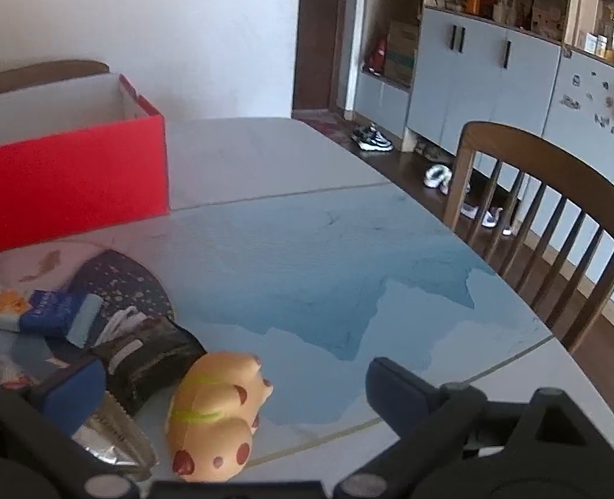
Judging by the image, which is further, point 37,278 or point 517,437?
point 37,278

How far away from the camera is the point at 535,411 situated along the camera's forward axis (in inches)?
3.05

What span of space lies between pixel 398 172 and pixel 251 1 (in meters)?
1.574

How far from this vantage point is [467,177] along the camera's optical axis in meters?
0.913

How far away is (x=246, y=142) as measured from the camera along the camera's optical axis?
2.035 feet

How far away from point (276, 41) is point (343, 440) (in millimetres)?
1320

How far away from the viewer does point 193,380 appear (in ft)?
0.705

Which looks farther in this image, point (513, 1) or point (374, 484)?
point (513, 1)

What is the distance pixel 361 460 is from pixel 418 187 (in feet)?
7.598

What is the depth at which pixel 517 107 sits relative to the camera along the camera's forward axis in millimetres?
1902

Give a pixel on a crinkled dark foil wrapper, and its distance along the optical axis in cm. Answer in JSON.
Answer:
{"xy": [149, 357], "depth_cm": 23.9}

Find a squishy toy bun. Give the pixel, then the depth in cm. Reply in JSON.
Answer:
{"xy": [216, 422], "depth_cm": 19.9}

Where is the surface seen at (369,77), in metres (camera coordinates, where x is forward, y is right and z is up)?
(2.921, 0.475, 1.219)

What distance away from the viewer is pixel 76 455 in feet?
0.188

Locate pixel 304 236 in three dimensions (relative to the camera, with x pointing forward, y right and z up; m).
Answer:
(0.427, -0.002, 0.012)

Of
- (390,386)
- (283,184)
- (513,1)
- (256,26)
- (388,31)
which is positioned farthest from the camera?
(388,31)

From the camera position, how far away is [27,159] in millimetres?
311

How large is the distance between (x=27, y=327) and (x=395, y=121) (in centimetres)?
282.5

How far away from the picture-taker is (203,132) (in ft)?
2.097
